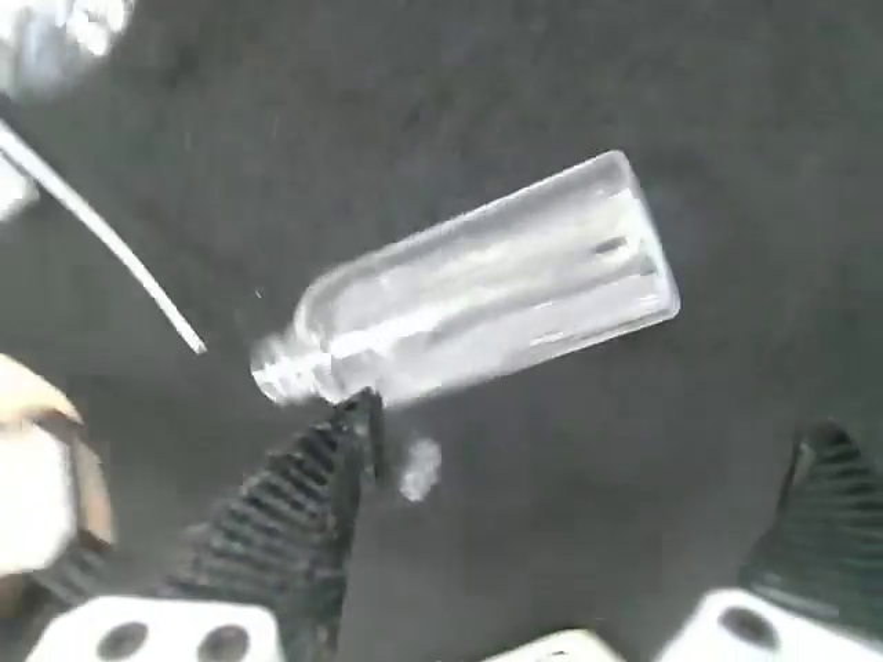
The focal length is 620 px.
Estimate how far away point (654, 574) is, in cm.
23.2
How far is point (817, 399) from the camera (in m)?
0.194
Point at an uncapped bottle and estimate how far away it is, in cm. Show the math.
Pixel: (469, 282)
Edges: (255, 379), (656, 229)
Size in pixels = √((656 - 255)² + (379 - 229)²) = 428 px
Physical size ≈ 13.3 cm
Distance = focal length × physical size / size in pixels = 620 × 13.3 / 428 = 19.3 cm
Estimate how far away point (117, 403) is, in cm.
21.6
